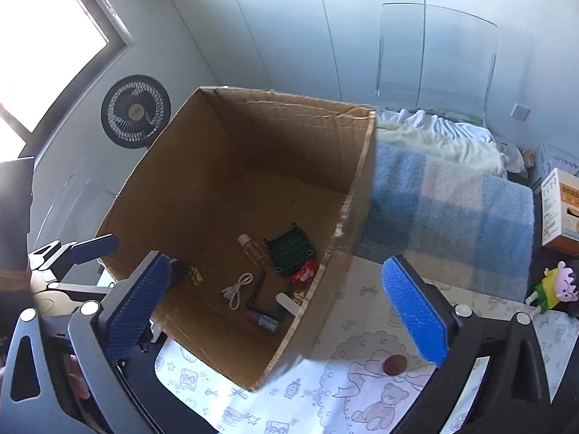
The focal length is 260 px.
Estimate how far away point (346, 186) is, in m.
0.418
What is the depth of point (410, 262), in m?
0.349
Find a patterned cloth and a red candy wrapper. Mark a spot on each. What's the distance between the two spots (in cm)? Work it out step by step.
Patterned cloth: at (461, 224), depth ≈ 34.7 cm
Red candy wrapper: at (305, 274), depth ≈ 36.2 cm
Gap in the image plane ≈ 28.1 cm
Depth gap = 36.2 - 34.7 = 1.5 cm
Total distance = sqrt(gap in the image plane^2 + depth gap^2) = sqrt(28.1^2 + 1.5^2) = 28.1 cm
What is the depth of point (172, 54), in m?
1.261
